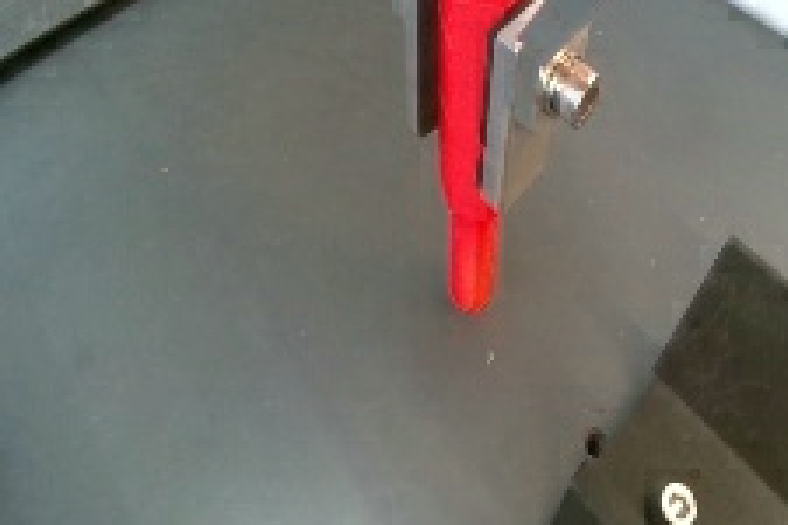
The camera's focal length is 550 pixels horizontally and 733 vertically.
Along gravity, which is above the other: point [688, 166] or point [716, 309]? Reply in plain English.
It's point [716, 309].
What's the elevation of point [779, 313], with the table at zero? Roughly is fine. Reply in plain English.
Its height is 3 cm.
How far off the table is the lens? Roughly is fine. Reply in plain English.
It's 17 cm up.
